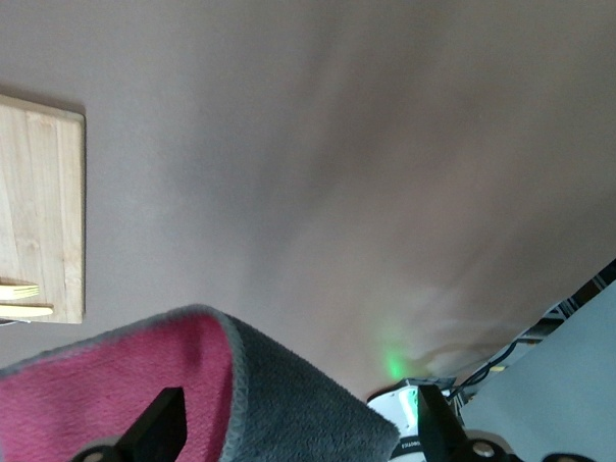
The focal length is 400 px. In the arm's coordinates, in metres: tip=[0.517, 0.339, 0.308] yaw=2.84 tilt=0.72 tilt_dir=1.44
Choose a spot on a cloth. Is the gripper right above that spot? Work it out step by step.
Cloth: at (287, 409)
Spot straight below the gripper: (264, 73)
Offset right in the image: about -0.007 m, ignoring height (the point only appears right of the landing spot because of the viewpoint)
Offset up in the image: about -0.004 m
Image right, in the arm's axes = (cos(yaw), sin(yaw)) = (cos(2.84), sin(2.84)) = (-0.955, 0.297)
Image up, in the arm's axes = (-sin(yaw), cos(yaw)) = (-0.297, -0.955)
Move = offset right * image right + offset up * image up = -0.007 * (-0.955, 0.297) + (-0.004) * (-0.297, -0.955) = (0.008, 0.002) m
New position = tip + move = (0.517, 0.339) + (0.008, 0.002) = (0.525, 0.341) m
Length of the move = sqrt(0.008^2 + 0.002^2) = 0.008 m
Lined up (within 0.02 m)? 0.008 < 0.02, so yes
